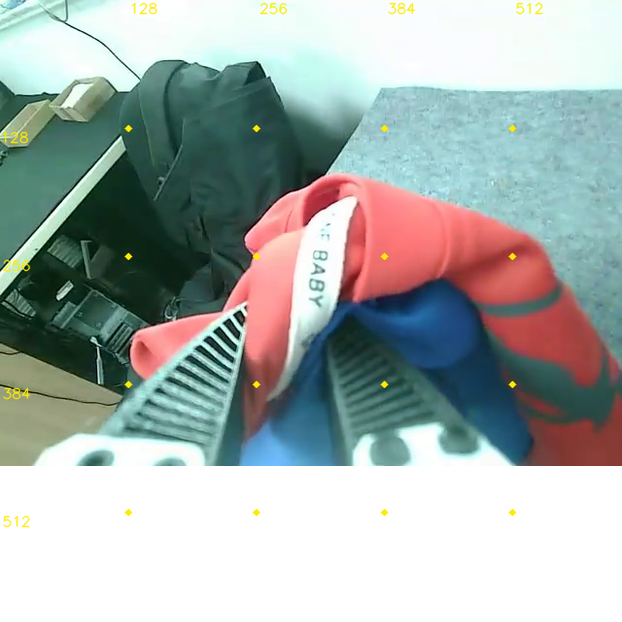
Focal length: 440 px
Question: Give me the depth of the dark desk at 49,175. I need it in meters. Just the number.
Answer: 0.922

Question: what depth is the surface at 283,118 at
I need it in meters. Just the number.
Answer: 0.543

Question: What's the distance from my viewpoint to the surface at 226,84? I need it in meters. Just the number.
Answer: 0.519

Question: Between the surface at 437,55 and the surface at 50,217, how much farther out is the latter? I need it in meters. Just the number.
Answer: 0.295

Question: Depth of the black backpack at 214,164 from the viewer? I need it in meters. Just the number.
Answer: 0.582

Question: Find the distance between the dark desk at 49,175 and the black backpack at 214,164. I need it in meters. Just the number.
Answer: 0.540

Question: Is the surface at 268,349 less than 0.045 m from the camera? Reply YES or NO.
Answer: NO

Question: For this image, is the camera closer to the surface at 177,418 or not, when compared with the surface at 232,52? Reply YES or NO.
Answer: YES

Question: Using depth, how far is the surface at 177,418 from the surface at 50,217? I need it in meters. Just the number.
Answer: 0.853

